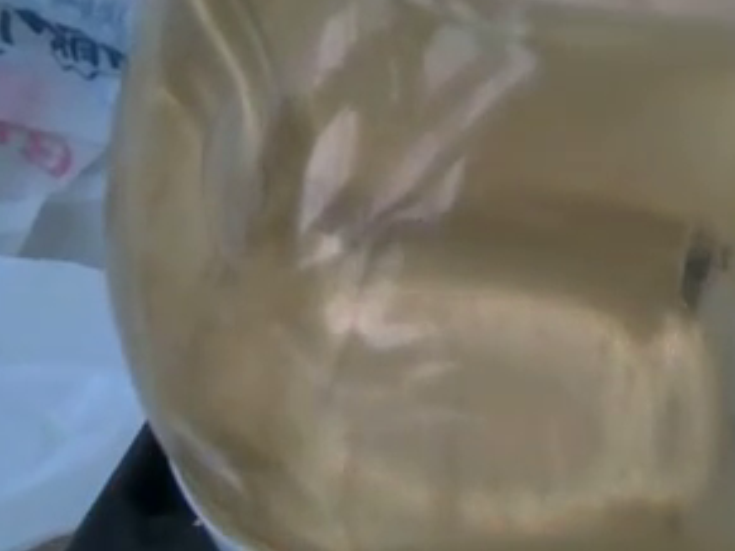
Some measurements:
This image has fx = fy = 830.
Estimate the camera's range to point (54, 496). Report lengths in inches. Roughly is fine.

In camera coordinates, point (54, 496) has a depth of 6 inches.

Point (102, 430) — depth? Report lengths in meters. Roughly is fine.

Seen from the camera, point (102, 430) lies at a depth of 0.15 meters.

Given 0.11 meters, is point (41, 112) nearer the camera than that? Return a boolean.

False

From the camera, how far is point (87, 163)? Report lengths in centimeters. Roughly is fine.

Seen from the camera, point (87, 163) lies at a depth of 28 centimeters.

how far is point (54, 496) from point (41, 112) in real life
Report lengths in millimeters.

The distance from point (41, 112) to point (54, 496) is 165 millimeters.

